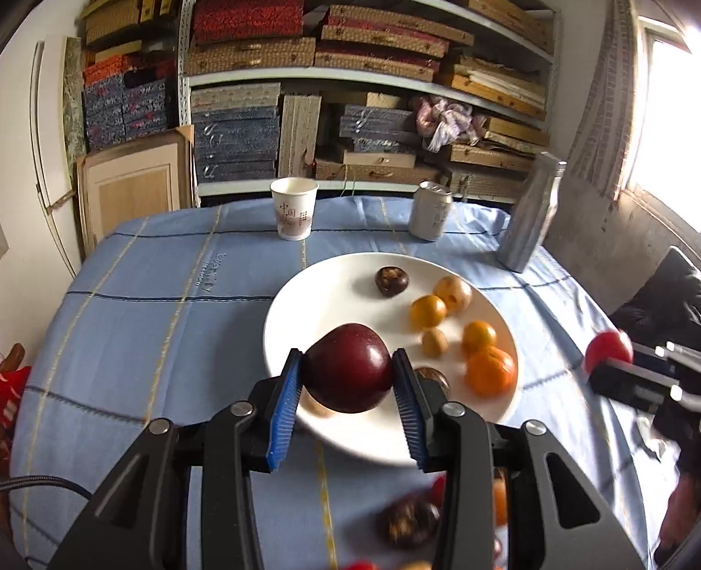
In this image, the depth of the spot at (301, 285) is roughly 30 cm.
Of the spot at (411, 436) and the spot at (532, 197), nearest the camera position is the spot at (411, 436).
In this image, the depth of the spot at (473, 252) is roughly 46 cm.
Between the spot at (477, 175) and the spot at (524, 380), the one closer to the camera is the spot at (524, 380).
In camera coordinates, the spot at (217, 371) has a depth of 24 cm.
A string stretched from the spot at (411, 436) to the spot at (473, 252) would measure 44 cm.
